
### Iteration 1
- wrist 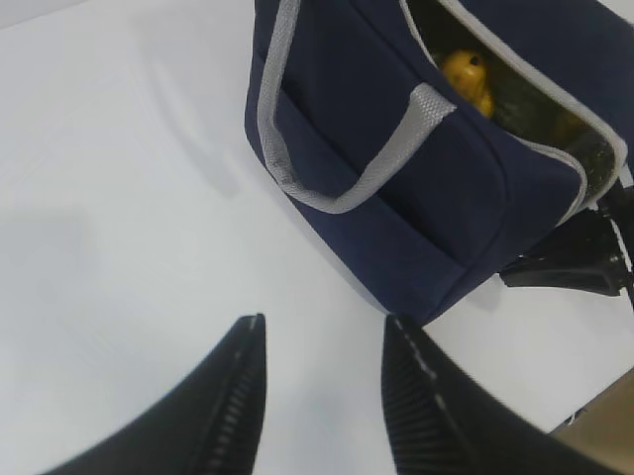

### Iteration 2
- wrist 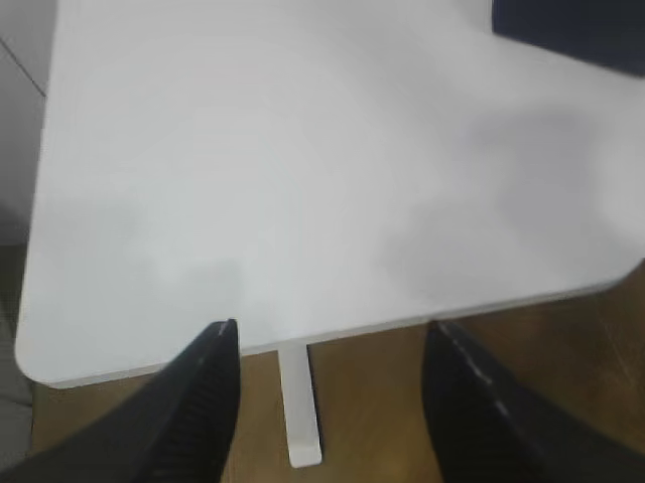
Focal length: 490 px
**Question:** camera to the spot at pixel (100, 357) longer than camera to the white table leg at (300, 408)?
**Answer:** No

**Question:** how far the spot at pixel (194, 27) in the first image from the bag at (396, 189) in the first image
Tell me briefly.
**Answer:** approx 0.319 metres

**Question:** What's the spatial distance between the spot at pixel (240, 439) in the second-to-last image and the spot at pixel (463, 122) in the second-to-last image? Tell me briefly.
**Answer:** 0.176 metres or so.

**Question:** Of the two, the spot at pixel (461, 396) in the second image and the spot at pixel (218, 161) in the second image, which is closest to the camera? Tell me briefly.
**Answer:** The spot at pixel (461, 396) in the second image is closer to the camera.

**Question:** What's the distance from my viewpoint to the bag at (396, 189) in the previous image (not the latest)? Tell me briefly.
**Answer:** 0.285 metres.

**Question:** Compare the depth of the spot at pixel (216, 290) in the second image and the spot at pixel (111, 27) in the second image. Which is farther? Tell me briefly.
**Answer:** I'd go with the spot at pixel (111, 27) in the second image.

